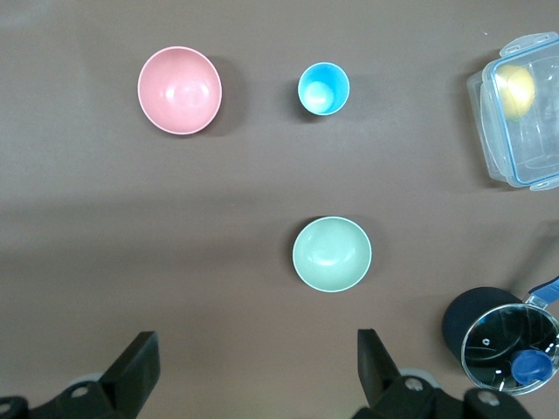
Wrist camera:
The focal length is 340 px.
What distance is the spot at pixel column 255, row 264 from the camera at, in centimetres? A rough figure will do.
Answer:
Approximately 64 cm.
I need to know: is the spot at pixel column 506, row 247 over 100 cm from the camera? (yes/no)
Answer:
No.
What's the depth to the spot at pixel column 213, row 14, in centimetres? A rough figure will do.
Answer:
Approximately 56 cm.
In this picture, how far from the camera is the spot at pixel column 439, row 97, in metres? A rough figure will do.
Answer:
Approximately 0.57 m.
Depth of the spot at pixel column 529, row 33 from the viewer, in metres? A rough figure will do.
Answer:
Approximately 0.55 m.
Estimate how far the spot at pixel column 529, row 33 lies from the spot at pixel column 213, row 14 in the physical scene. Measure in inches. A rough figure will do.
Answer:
Approximately 21 in.
